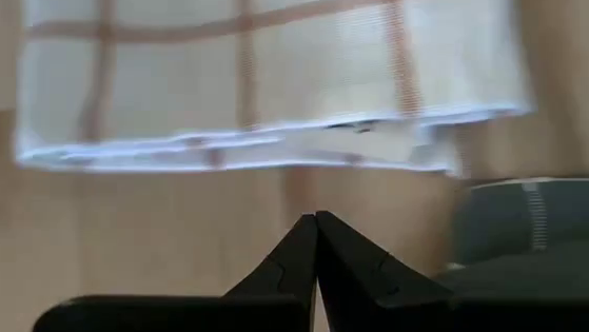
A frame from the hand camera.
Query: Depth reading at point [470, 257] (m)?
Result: 0.135
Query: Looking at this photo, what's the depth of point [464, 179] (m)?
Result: 0.142
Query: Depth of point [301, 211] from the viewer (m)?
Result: 0.141
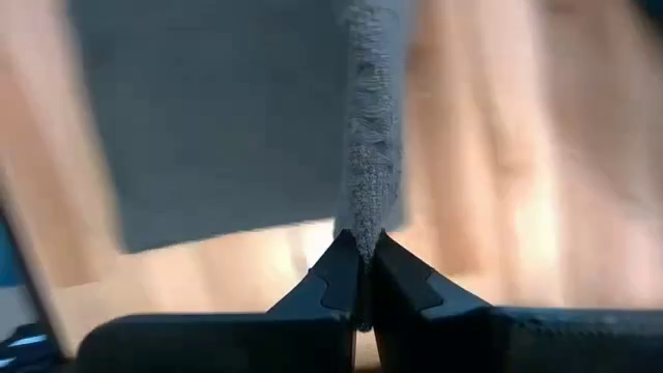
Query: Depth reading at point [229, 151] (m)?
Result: 0.241
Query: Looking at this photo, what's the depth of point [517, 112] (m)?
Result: 0.218
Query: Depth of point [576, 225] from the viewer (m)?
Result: 0.226
